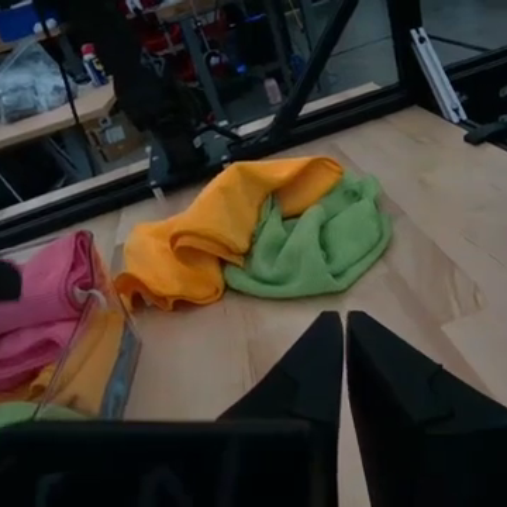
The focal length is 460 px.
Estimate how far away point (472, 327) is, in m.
0.33
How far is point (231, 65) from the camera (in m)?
3.42
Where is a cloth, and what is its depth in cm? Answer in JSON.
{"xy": [179, 247], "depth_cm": 42.3}
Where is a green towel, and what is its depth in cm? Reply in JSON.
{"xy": [316, 251], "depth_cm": 39.5}
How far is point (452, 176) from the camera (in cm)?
51.2
